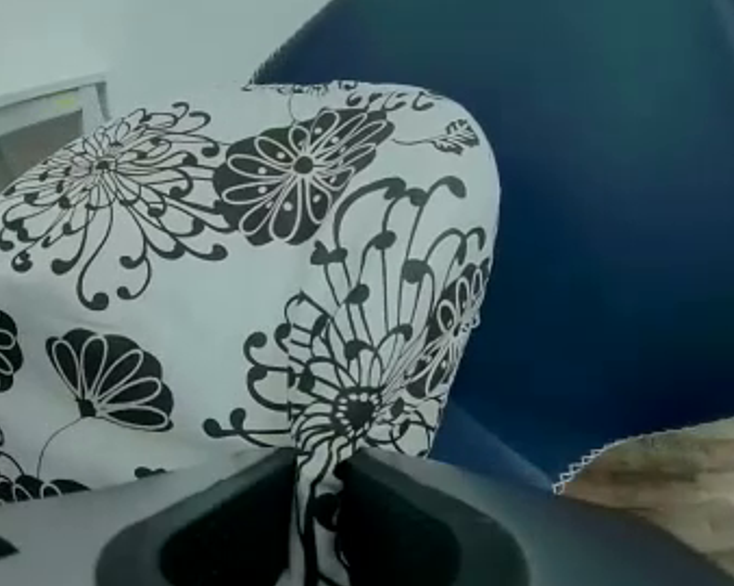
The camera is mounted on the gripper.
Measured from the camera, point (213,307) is 128mm away.
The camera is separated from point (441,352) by 124mm.
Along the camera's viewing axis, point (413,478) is 85mm out.
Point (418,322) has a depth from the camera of 120mm.
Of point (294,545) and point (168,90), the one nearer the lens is point (294,545).
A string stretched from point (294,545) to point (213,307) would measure 96mm.
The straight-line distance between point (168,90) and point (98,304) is 646mm.
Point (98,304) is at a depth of 122mm.
